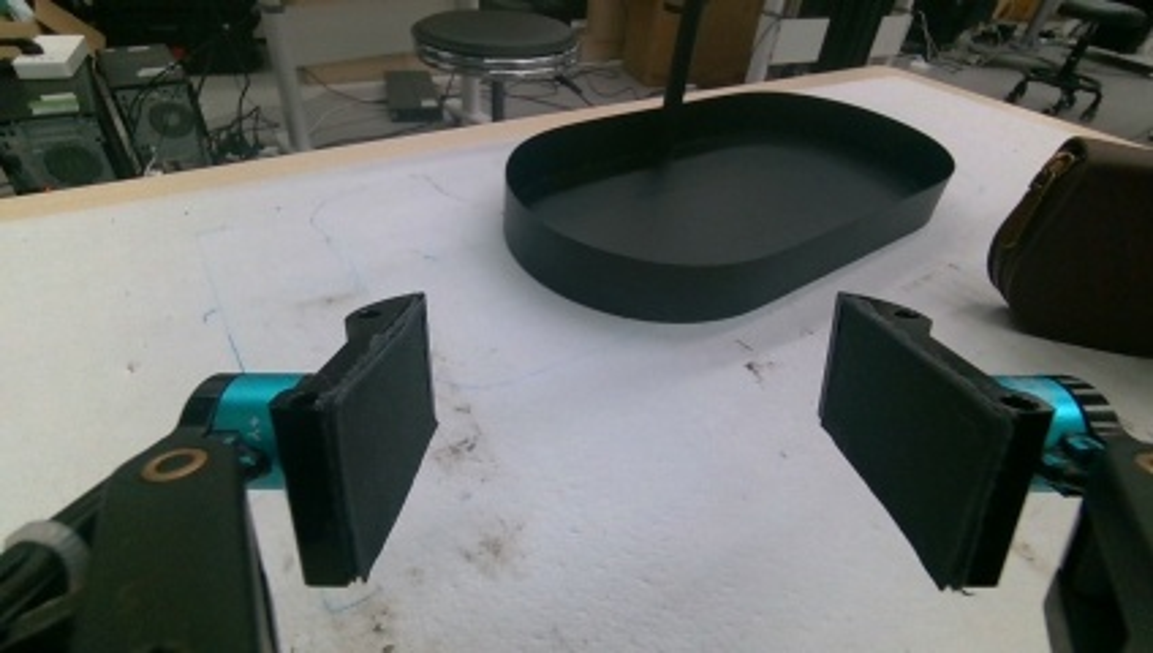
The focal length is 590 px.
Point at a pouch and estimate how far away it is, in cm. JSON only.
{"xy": [1070, 251], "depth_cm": 24.7}
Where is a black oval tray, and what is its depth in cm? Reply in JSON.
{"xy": [686, 208], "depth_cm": 34.2}
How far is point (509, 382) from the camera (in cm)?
22.2
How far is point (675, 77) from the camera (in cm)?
35.5
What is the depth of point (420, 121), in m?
2.01
